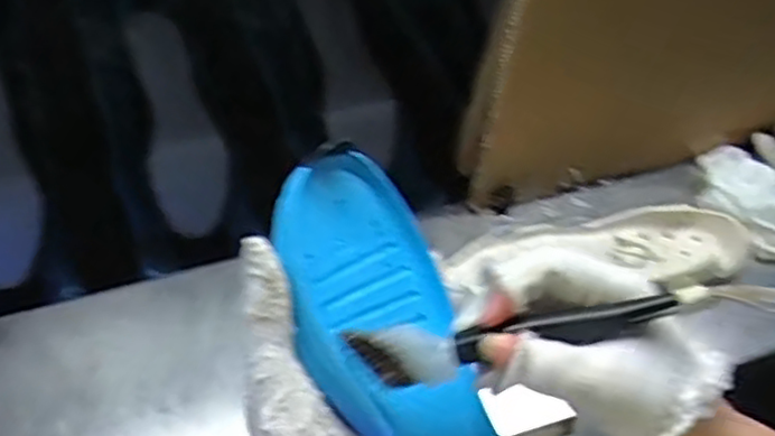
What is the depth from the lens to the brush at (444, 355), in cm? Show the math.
Edge pixels: (344, 342), (710, 295)
Actual size parallel to the image plane ≈ 17.3 cm
Size in the image = sqrt((710 - 344)^2 + (342 - 295)^2) = 369 px
Focal length ≈ 750 px
Distance from the camera = focal length * actual size / size in the image = 750 * 17.3 / 369 = 35.2 cm
